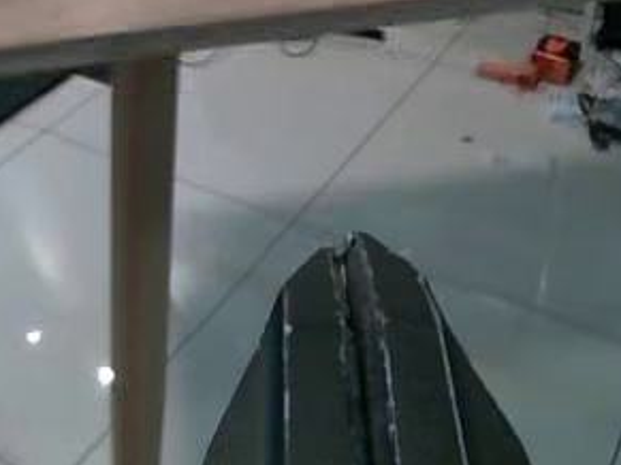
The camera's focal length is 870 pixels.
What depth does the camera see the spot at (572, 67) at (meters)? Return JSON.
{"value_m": 1.454}
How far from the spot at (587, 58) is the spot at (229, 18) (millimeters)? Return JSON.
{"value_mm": 1238}
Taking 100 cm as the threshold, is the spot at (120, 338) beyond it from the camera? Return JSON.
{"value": false}
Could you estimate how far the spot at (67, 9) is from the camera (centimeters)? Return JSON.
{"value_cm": 39.9}
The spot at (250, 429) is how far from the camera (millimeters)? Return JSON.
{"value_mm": 77}
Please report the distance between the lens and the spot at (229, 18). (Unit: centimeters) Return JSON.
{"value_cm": 39.1}
